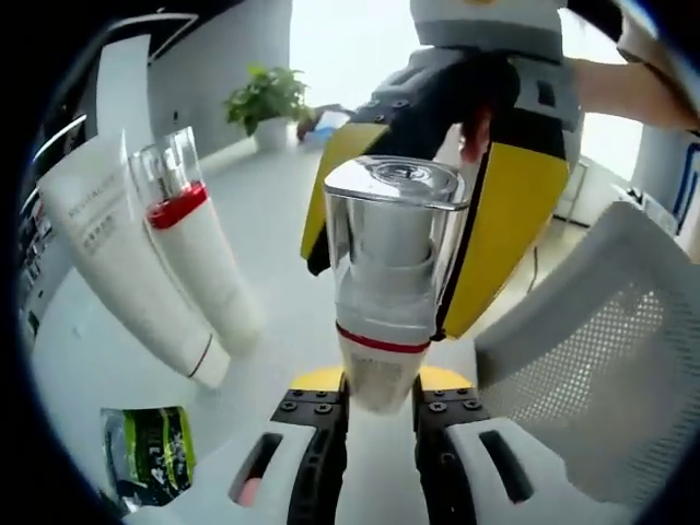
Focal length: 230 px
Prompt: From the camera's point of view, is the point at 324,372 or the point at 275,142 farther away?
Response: The point at 275,142.

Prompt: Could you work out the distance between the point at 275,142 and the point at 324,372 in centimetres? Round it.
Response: 86cm.

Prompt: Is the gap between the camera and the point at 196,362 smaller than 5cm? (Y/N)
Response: N.

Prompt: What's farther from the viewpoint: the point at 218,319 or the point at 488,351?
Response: The point at 488,351.

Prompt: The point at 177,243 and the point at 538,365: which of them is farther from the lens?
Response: The point at 538,365.

